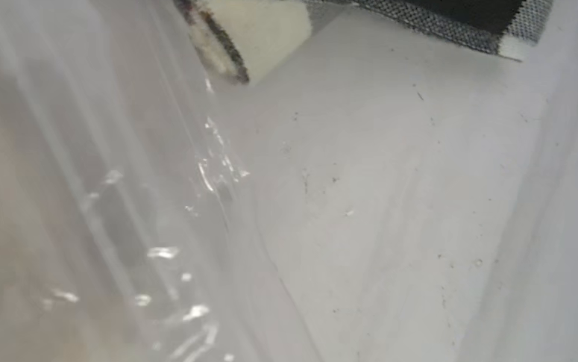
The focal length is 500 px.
> Where along the depth axis is the spot at pixel (247, 192), counting from the camera? Round it.
About 27 cm.
> What is the Euclidean distance between the spot at pixel (247, 192) and the spot at pixel (503, 101)? Round it.
About 14 cm.
> I want to know how far the spot at pixel (467, 134) is from the camera. Round it.
About 28 cm.
> What's the distance between the spot at pixel (450, 26) and the spot at pixel (505, 95)? Round it.
About 5 cm.
> Along the viewing direction, how far away is the spot at pixel (505, 95)? Round it.
About 29 cm.
> depth from camera for the spot at pixel (503, 101)
Round it.
About 29 cm.
> camera to the spot at pixel (346, 247) distance pls
Round it.
About 27 cm.
